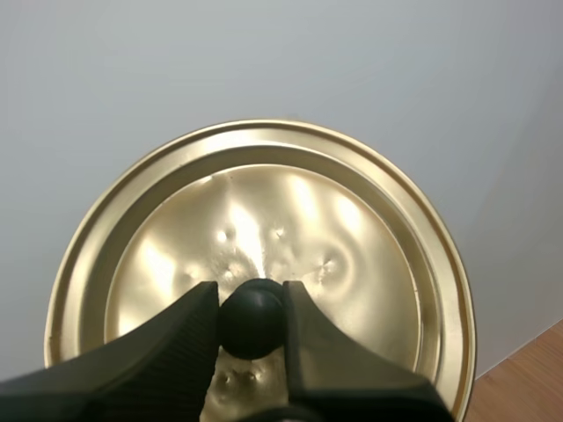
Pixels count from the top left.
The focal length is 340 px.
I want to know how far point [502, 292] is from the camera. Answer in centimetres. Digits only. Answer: 49.8
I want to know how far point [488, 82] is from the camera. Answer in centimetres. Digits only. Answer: 36.1
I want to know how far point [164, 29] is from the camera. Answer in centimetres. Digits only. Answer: 26.7
